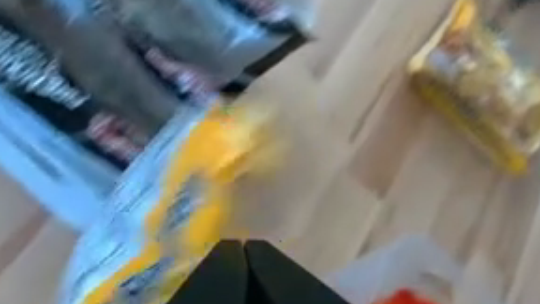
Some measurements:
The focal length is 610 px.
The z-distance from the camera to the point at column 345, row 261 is forty-three centimetres.
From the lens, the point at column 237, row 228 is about thirty-nine centimetres away.
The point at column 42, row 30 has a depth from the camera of twenty-six centimetres.
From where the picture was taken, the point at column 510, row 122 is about fifty-two centimetres away.
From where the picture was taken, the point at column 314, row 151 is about forty-five centimetres away.
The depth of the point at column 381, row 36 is fifty-three centimetres.
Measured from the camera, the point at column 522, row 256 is fifty-three centimetres away.
